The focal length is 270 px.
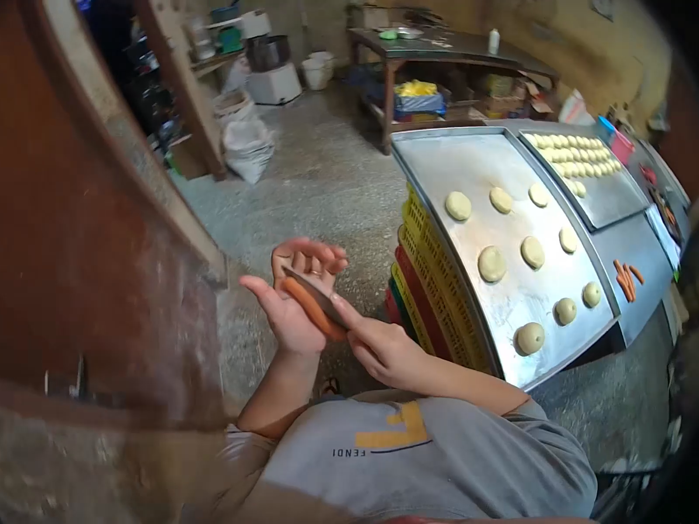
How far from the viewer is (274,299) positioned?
9.41 inches

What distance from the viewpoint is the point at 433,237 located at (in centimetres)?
66.2

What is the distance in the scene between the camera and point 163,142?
190.9 centimetres

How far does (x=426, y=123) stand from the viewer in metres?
2.20

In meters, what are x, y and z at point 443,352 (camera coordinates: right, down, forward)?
(0.293, 0.272, 0.755)

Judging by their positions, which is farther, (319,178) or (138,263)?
(319,178)

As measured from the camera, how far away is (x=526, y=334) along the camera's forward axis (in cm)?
40.3

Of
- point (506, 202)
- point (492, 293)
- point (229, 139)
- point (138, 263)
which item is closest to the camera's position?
point (492, 293)

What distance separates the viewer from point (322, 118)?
2.23 metres

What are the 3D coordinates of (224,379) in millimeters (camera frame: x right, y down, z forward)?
(-677, 666, 1278)

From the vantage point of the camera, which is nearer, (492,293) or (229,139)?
(492,293)

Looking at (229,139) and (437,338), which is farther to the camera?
(229,139)

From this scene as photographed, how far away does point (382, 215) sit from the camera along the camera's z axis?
5.796 ft

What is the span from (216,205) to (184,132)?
2.573 ft

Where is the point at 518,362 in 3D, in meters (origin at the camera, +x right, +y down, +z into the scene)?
(0.324, 0.187, 0.407)

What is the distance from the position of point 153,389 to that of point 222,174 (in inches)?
70.39

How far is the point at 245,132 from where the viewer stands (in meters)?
1.90

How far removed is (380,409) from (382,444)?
53mm

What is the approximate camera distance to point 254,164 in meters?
1.90

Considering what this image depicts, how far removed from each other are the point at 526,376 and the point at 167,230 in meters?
1.31

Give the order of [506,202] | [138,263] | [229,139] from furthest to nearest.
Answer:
[229,139]
[138,263]
[506,202]

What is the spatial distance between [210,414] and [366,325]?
1158mm

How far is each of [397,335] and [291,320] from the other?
10.9 centimetres
